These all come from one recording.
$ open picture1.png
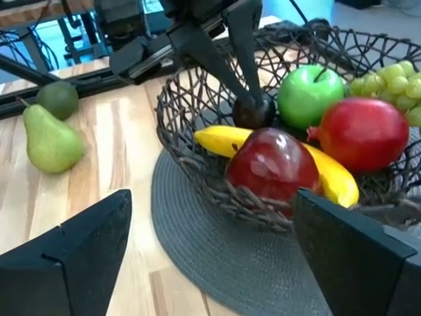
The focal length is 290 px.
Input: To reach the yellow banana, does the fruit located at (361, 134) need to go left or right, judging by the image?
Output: left
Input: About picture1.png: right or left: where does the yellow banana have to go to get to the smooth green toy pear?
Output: left
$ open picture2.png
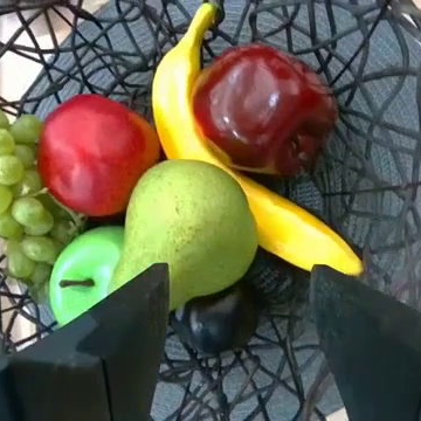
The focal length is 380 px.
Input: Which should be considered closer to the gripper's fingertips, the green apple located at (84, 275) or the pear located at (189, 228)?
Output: the pear
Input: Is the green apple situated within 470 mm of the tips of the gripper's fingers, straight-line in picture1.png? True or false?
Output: true
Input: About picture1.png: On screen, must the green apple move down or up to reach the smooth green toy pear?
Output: down
